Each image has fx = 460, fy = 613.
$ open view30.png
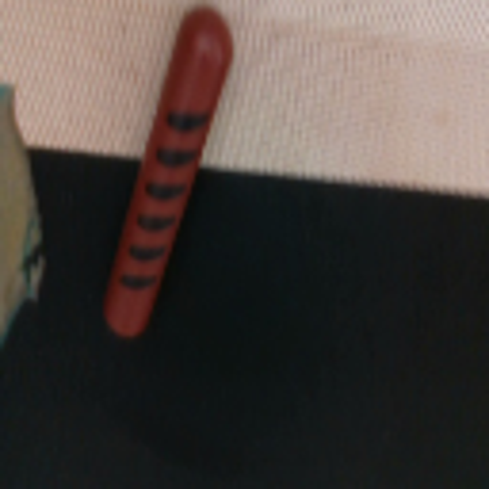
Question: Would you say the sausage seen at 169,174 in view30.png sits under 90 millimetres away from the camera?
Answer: Nope.

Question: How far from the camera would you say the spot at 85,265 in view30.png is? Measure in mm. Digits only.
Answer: 209

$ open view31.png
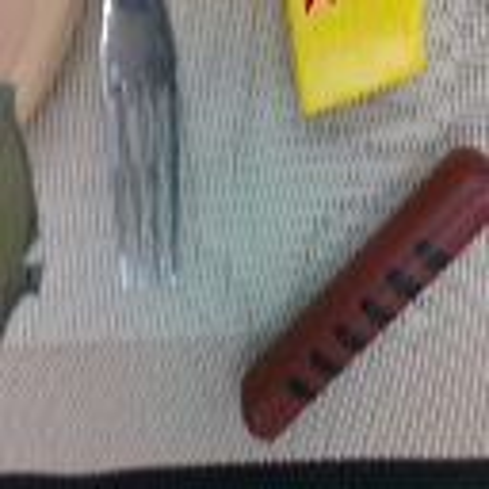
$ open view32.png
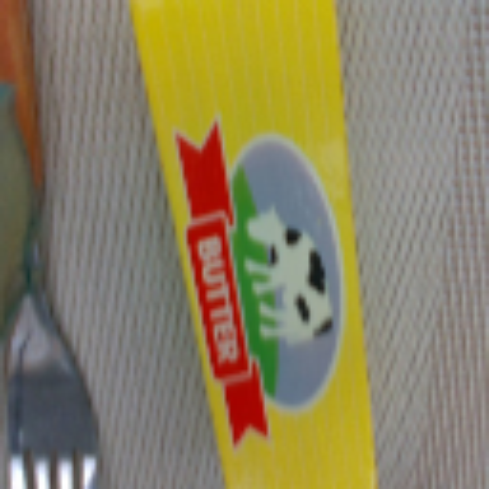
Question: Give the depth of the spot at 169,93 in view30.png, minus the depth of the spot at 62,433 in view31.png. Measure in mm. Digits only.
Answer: -39

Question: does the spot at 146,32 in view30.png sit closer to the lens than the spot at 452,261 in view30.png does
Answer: Yep.

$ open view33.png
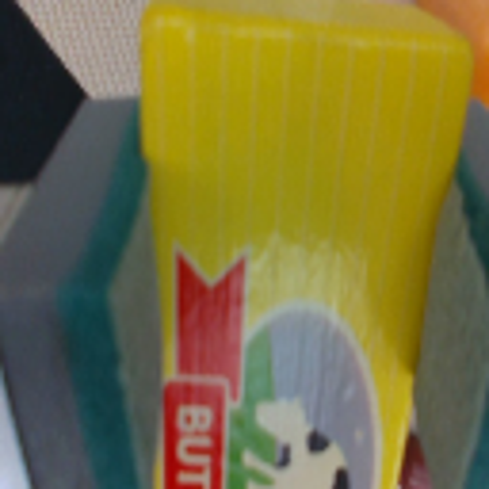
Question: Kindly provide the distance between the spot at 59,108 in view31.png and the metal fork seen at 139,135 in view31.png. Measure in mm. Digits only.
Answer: 29

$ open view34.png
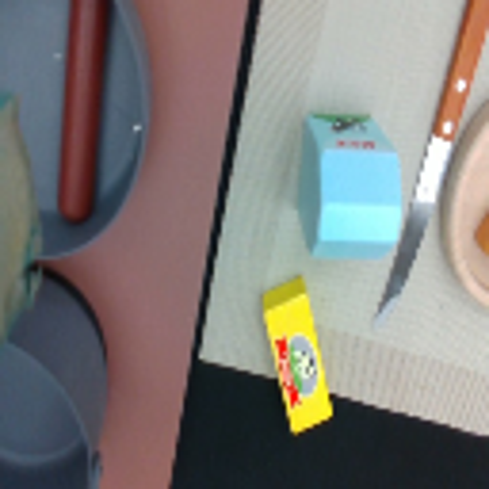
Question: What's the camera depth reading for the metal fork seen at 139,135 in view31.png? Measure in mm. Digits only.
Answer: 168

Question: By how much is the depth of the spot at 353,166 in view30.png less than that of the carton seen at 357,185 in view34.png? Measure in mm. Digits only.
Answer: 111

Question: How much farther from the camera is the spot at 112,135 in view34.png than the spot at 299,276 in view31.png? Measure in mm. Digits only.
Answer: 173

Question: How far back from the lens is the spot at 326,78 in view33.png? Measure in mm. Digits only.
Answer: 61

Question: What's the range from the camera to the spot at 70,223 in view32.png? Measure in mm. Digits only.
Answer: 132

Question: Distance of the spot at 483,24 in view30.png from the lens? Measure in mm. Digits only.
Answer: 170

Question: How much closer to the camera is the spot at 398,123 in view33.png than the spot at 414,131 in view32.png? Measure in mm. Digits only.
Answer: 63

